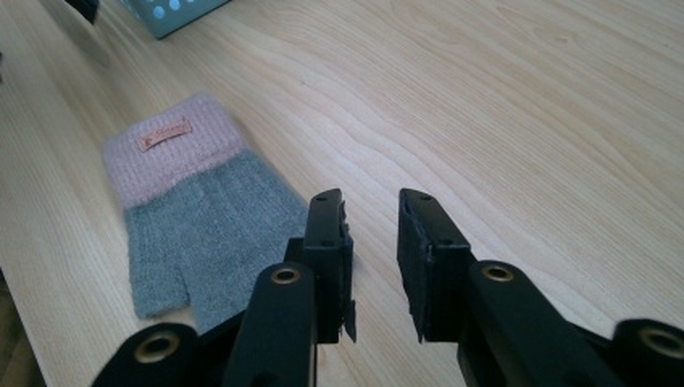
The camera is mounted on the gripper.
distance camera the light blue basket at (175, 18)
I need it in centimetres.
30.4 cm
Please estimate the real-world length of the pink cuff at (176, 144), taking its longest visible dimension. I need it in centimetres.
7.7 cm
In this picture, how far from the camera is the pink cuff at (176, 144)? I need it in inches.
8.2 in
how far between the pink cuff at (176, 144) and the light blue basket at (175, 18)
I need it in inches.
6.4 in
